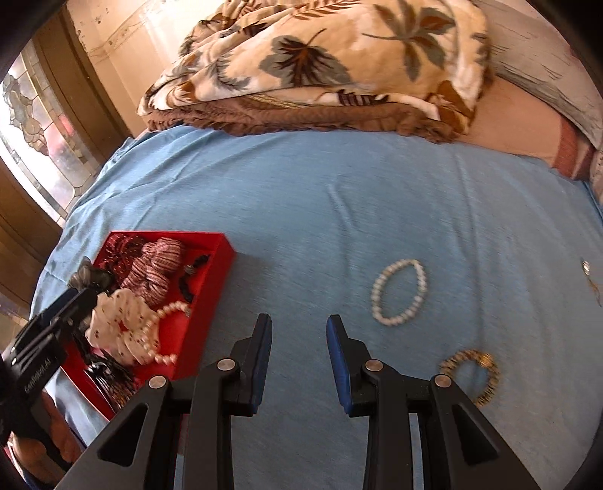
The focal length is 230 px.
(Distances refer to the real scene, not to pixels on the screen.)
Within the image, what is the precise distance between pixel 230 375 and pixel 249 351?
0.016 meters

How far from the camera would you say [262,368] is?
0.272ft

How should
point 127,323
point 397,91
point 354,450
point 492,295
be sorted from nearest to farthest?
point 354,450 < point 492,295 < point 127,323 < point 397,91

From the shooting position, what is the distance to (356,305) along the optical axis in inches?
7.93

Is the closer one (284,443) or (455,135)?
(284,443)

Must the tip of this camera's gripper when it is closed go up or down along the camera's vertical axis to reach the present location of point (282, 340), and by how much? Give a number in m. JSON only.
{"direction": "down", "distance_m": 0.035}

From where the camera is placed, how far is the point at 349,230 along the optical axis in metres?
0.243

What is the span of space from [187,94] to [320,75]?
29.3 centimetres

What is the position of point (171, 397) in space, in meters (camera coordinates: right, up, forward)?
(-0.044, -0.048, 0.061)

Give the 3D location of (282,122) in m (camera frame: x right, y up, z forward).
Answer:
(-0.028, 0.255, 0.374)

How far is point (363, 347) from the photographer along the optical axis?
0.089 metres

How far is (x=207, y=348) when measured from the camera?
0.662ft

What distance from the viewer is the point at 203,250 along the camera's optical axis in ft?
0.835

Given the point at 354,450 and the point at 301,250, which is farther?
the point at 301,250

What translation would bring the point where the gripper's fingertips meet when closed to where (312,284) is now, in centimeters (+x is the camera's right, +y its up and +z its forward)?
(1.3, 1.3, 9.1)

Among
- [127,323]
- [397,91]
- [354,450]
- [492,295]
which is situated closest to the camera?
[354,450]

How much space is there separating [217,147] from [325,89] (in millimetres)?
234

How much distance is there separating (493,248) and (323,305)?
0.206 metres

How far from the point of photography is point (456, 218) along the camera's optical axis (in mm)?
222

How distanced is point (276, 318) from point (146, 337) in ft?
0.458

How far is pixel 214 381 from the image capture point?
2.61 inches

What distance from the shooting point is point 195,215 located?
0.307 m

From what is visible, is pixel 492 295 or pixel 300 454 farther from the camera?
pixel 492 295

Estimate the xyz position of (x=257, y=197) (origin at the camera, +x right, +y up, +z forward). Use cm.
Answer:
(-5.3, 8.3, 29.7)

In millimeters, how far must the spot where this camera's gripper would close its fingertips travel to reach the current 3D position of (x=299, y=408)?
91

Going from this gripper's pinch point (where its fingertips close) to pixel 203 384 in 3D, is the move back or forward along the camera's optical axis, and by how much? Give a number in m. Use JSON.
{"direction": "back", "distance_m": 0.065}

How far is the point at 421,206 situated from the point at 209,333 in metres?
0.273
